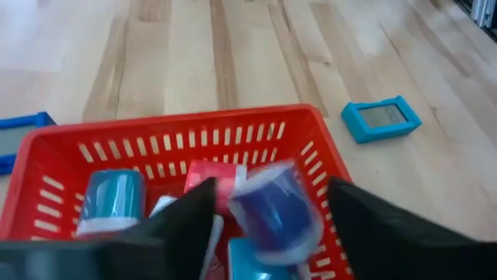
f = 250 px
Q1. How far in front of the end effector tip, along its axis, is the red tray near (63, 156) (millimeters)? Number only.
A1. 18

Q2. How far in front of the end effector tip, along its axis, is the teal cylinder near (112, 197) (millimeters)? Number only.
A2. 15

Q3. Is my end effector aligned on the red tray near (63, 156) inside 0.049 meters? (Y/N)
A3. N

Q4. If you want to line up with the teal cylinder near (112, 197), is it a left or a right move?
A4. left

